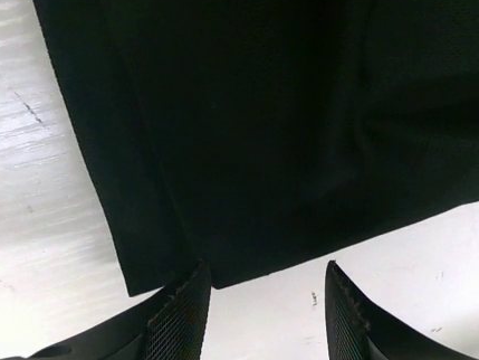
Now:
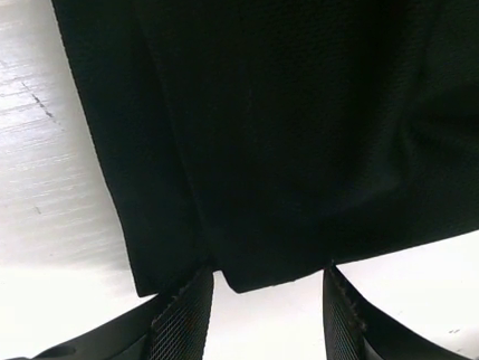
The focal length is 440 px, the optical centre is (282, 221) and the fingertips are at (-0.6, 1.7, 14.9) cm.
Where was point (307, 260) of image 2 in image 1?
[282, 253]
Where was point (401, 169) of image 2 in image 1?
[357, 163]
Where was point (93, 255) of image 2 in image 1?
[81, 252]
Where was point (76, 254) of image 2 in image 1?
[66, 251]
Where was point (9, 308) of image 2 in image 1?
[4, 306]
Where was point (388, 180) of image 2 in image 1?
[346, 172]
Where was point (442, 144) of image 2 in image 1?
[392, 139]
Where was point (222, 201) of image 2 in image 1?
[198, 197]
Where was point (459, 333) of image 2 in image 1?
[442, 332]
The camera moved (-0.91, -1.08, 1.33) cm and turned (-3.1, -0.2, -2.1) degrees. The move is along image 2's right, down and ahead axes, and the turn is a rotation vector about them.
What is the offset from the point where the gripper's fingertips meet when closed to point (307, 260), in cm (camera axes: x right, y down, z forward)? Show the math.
In image 1: (282, 253)
Lens distortion: small
Corrected for the turn = (282, 253) rotated by (3.1, 0.2, 2.1) degrees = (283, 229)
Parallax in y = 229 − 260 = -31 px
Pixels from centre = 229 − 221 = 8 px
Depth = (focal length × move down − pixels from centre × move ahead) / parallax = (440 × (-1.08) − 8 × 1.33) / (-31) = (-475.2 − 10.64) / (-31) = -485.84 / (-31) = 15.7 cm
Right of the camera = (x − centre x) × depth / focal length = (307 − 282) × 15.7 / 440 = 0.9 cm
Down from the camera = (y − centre y) × depth / focal length = (260 − 221) × 15.7 / 440 = 1.4 cm
From the fingertips = (right, down, depth) − fingertips = (0.9, 1.4, 15.7) − (-0.6, 1.7, 14.9) = (1.5, -0.3, 0.8) cm
If I closed now, would that point be between the fingertips? maybe
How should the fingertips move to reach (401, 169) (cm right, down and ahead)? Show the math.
In image 1: (357, 163)
Lens distortion: small
Corrected for the turn = (357, 163) rotated by (3.1, 0.2, 2.1) degrees = (362, 141)
Parallax in x = 362 − 401 = -39 px
Pixels from centre = 362 − 282 = 80 px
Depth = (focal length × move right − pixels from centre × move ahead) / parallax = (440 × (-0.91) − 80 × 1.33) / (-39) = (-400.4 − 106.4) / (-39) = -506.8 / (-39) = 13.0 cm
Right of the camera = (x − centre x) × depth / focal length = (401 − 282) × 13.0 / 440 = 3.5 cm
Down from the camera = (y − centre y) × depth / focal length = (169 − 221) × 13.0 / 440 = -1.5 cm
From the fingertips = (right, down, depth) − fingertips = (3.5, -1.5, 13.0) − (-0.6, 1.7, 14.9) = (4.1, -3.2, -1.9) cm
If I closed now, would that point be between the fingertips? no
